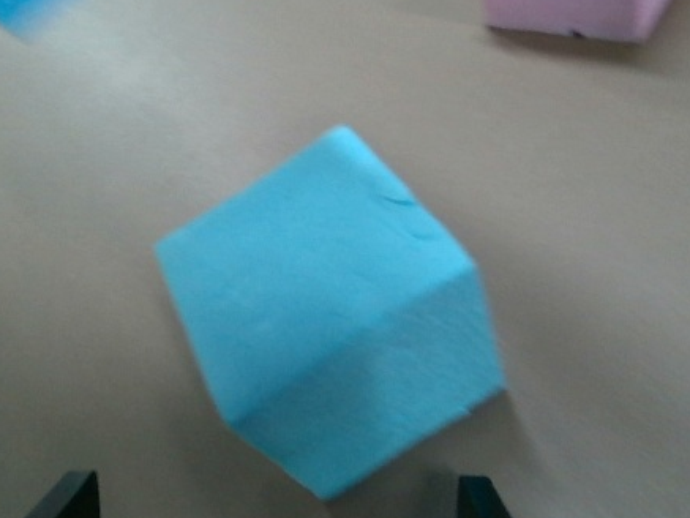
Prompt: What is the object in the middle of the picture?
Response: A light blue block

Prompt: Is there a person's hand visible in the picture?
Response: No, there is no hand in view.

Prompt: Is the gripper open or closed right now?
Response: Open

Prompt: Work out how far the spot at pixel (225, 182) is from the camera's viewpoint. Answer in inches.
Response: I'd say 10 inches.

Prompt: Say whether the spot at pixel (605, 169) sits closer to the lens than the spot at pixel (296, 10) does. Answer yes or no.
Response: yes

Prompt: distance from camera to the table near (116, 375) (inches)?
Response: It's roughly 9 inches from the lens.

